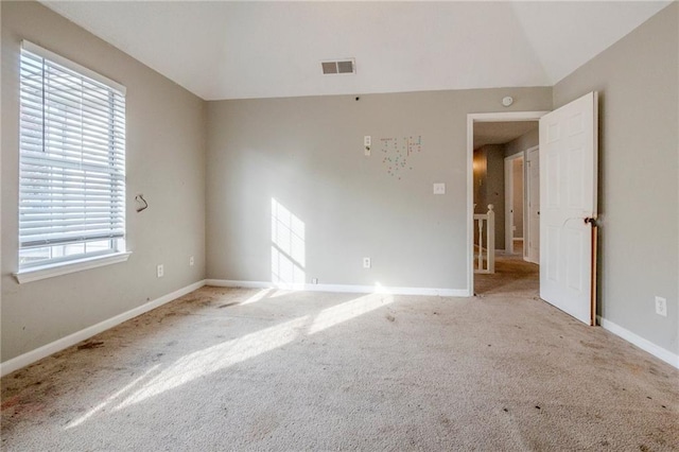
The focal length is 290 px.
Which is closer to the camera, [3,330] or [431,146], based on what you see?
[3,330]

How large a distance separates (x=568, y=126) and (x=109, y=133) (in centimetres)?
408

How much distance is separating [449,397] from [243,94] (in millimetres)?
3672

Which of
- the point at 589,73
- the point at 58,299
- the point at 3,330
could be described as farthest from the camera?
the point at 589,73

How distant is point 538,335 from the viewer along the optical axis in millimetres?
2303

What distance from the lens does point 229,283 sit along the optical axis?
3.76 meters

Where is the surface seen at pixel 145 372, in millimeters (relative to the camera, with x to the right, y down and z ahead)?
(-1178, 894, 1790)

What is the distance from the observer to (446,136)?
11.0 ft

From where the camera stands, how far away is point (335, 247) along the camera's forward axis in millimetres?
3551

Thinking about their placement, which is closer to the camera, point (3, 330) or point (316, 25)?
point (3, 330)

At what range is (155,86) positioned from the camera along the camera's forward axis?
291cm

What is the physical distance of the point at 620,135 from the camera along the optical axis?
2324mm

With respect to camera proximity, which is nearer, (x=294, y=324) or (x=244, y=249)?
(x=294, y=324)

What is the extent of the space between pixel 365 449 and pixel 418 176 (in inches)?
109

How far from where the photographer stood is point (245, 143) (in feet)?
12.0

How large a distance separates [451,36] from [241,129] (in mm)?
2522

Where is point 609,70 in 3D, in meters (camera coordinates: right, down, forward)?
(2.22, -1.28, 2.42)

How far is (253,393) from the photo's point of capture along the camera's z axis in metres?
1.59

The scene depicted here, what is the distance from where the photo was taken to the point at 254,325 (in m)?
2.53

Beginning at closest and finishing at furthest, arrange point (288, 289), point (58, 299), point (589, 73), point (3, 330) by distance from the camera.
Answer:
point (3, 330) → point (58, 299) → point (589, 73) → point (288, 289)

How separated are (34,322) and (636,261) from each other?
423 cm

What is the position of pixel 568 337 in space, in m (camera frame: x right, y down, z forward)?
(1.76, 0.86, 2.27)

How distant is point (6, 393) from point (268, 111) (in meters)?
3.20
